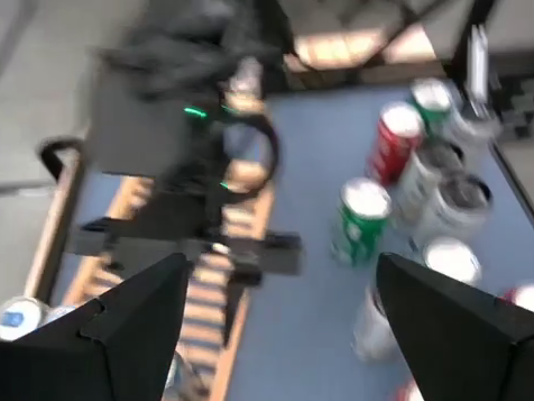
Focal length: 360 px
**Swinging the camera to the right, is the green can at 366,206 lost from view later or earlier than the middle of the current shot?**
later

**I want a half-size crop that excludes the green can at 366,206. Which half do I discard, left or right?**
right

**If this photo were printed on thin paper and viewed from the front, which side would the silver can at 436,157 be on, left or right?**
right

